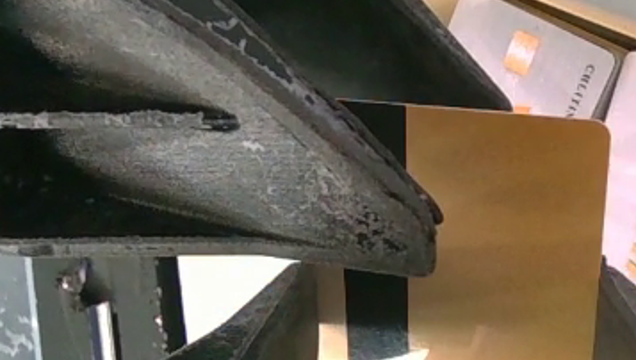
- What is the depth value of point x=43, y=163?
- Roughly 138 mm from the viewpoint.
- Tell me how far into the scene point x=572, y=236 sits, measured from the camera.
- Around 125 mm.
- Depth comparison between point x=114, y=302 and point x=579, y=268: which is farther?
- Point x=114, y=302 is further.
